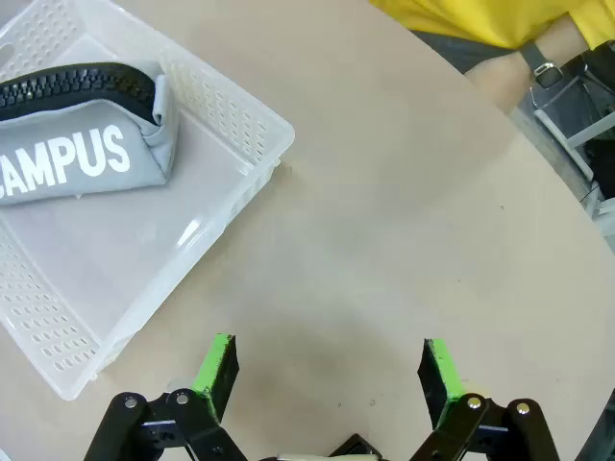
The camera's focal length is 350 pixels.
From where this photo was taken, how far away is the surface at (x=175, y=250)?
Around 0.260m
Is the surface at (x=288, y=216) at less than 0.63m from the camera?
Yes
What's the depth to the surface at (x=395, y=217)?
Around 0.286m
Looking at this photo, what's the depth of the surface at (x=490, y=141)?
Around 0.312m
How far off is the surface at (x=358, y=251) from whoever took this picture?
Around 0.277m
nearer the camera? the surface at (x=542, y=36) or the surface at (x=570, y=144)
The surface at (x=542, y=36)
